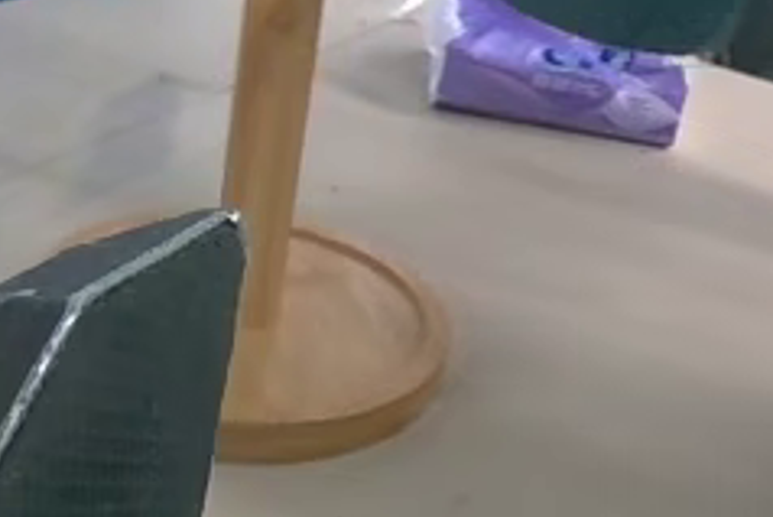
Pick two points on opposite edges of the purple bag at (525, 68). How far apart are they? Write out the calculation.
Physical size: about 12.4 cm
Opposite edges: (426, 26), (677, 133)
Apparent size = sqrt((677 - 426)^2 + (133 - 26)^2) = 273 px
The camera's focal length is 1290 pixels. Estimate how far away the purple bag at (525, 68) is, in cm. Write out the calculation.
Depth = focal length * physical size / apparent size = 1290 * 12.4 / 273 = 58.6 cm
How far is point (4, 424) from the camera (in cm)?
6.4
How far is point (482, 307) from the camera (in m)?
0.421
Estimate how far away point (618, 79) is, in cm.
58.3
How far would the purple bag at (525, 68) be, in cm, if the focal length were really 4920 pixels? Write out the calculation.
Depth = focal length * physical size / apparent size = 4920 * 12.4 / 273 = 223.5 cm
